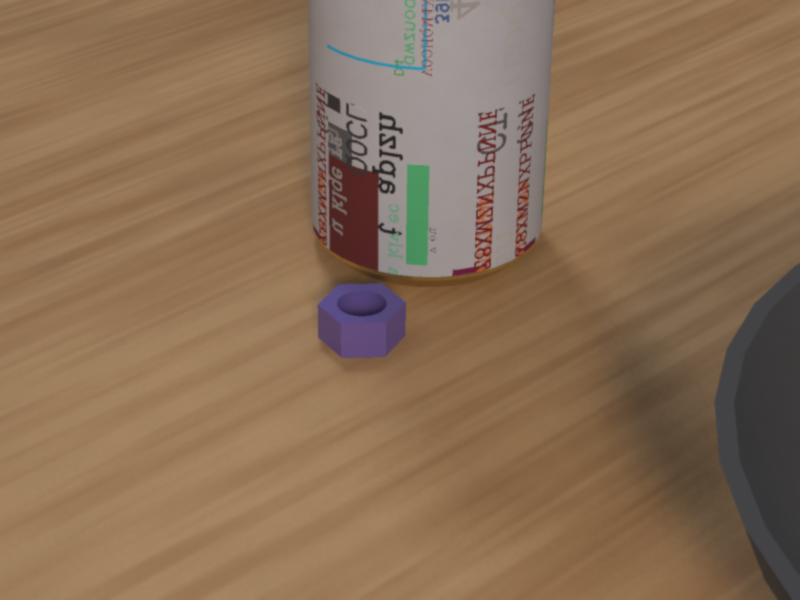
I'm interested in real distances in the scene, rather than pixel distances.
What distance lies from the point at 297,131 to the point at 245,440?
0.14 m

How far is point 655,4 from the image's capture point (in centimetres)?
54.1

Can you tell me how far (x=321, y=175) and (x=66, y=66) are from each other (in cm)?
13.4

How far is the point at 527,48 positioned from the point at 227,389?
0.09m

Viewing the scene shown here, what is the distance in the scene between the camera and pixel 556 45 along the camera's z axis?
0.51 metres

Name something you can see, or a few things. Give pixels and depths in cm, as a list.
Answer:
- nut (361, 320): 36.6 cm

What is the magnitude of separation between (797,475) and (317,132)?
14.3 cm

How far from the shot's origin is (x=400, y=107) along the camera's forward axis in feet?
1.21

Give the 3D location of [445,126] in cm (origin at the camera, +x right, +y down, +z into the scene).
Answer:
(0.9, -3.6, 37.0)

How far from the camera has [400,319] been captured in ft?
1.22

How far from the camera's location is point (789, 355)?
0.994 feet

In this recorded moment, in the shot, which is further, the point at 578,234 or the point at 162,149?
the point at 162,149

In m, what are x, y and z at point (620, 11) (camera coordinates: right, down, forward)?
(0.066, -0.087, 0.536)

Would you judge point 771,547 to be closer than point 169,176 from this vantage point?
Yes

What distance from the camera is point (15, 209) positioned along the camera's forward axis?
1.392ft

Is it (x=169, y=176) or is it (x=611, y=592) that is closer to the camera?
(x=611, y=592)

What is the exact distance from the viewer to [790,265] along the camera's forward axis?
405 millimetres

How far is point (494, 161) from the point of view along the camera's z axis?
14.91 inches
